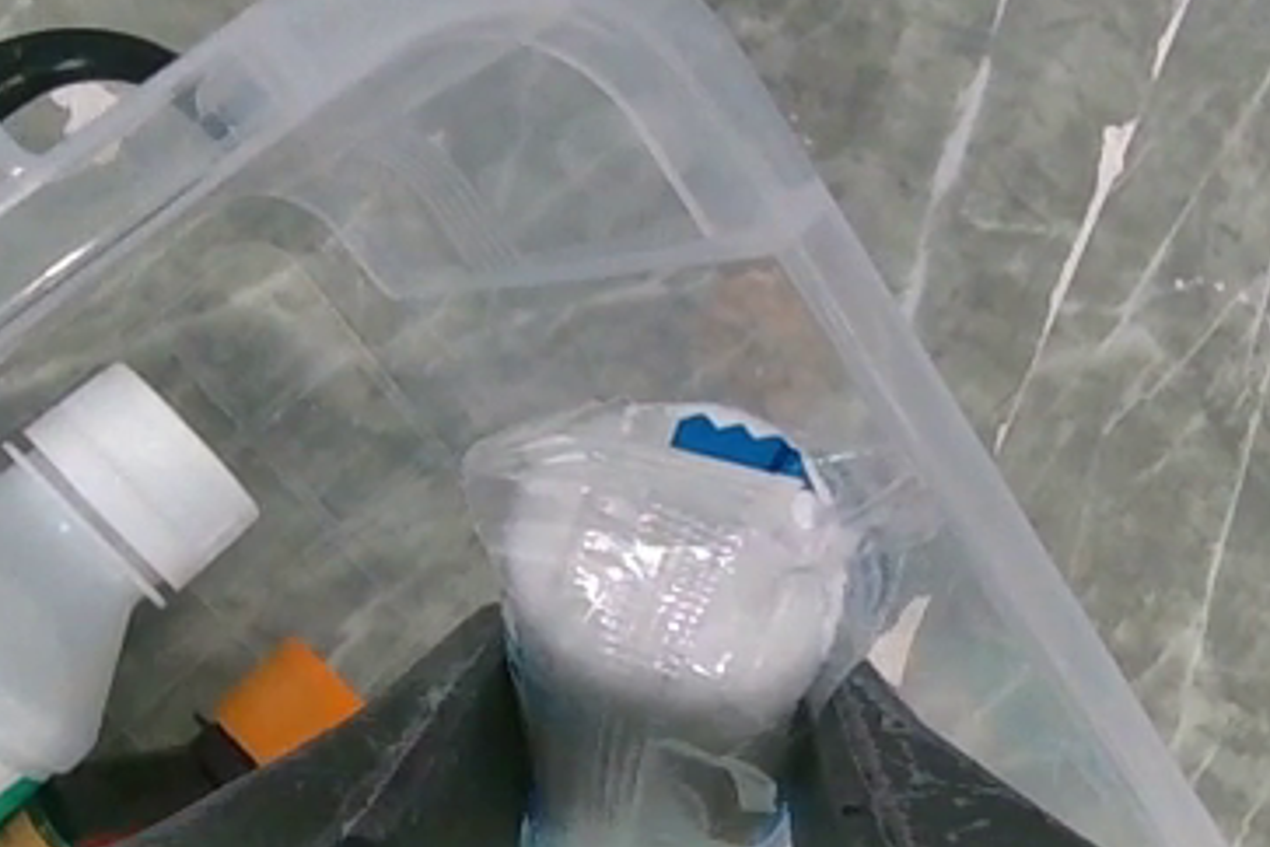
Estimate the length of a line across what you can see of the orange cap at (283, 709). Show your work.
Physical size ≈ 1.6 cm
Edges: (243, 750), (327, 666)
Size in pixels = √((327 - 243)² + (750 - 666)²) = 119 px
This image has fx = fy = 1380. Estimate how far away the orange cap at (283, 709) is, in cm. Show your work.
Depth = focal length × physical size / size in pixels = 1380 × 1.6 / 119 = 18.6 cm
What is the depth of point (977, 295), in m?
0.287
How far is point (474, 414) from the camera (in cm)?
23.5
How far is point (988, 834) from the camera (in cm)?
8.7
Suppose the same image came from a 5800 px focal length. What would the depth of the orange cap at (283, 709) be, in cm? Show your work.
Depth = focal length × physical size / size in pixels = 5800 × 1.6 / 119 = 78.0 cm
